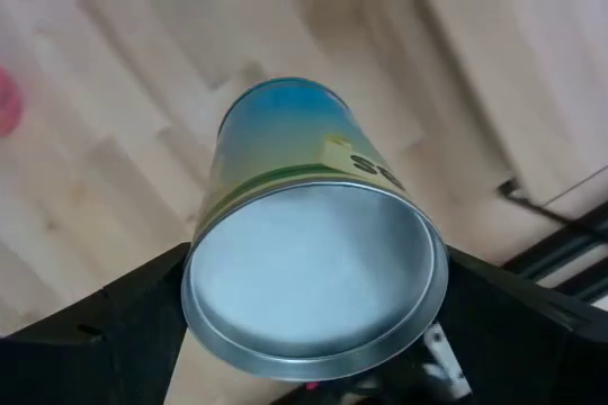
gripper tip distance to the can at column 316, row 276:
1.1 cm.
